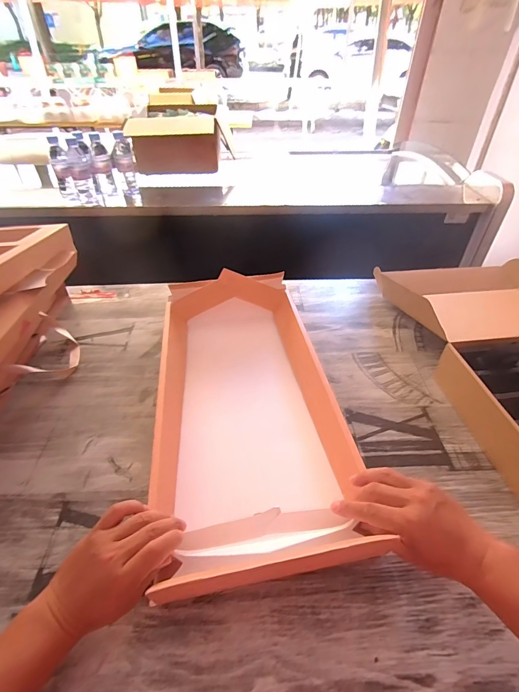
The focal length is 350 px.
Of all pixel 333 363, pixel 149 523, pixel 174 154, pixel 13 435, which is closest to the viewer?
pixel 149 523

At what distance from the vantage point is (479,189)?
4.007ft

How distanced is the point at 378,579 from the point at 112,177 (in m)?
1.297

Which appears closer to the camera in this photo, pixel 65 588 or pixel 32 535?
pixel 65 588

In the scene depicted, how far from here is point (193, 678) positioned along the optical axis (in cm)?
35.4

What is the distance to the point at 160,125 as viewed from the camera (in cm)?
121.5

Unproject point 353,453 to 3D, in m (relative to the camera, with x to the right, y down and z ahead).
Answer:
(0.129, 0.147, 0.482)

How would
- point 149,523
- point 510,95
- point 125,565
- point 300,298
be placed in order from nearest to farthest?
point 125,565
point 149,523
point 300,298
point 510,95

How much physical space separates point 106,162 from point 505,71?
2008 millimetres

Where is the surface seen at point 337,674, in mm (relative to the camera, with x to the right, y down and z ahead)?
(79, 332, 354)

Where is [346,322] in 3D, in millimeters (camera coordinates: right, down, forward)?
(197, -54, 794)

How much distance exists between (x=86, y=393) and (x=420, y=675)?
603 mm

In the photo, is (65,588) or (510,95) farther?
(510,95)

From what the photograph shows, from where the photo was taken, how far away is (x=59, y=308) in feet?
2.803

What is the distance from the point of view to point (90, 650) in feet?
1.216

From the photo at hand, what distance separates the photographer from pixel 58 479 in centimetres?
51.0

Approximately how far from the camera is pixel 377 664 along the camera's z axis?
361 millimetres

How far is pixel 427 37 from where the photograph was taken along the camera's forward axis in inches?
72.08

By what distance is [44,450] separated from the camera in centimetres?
55.0

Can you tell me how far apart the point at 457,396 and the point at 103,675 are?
60.6 centimetres

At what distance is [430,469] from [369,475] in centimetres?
15.5

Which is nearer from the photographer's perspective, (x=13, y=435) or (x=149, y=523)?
(x=149, y=523)

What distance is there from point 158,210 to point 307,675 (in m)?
1.318
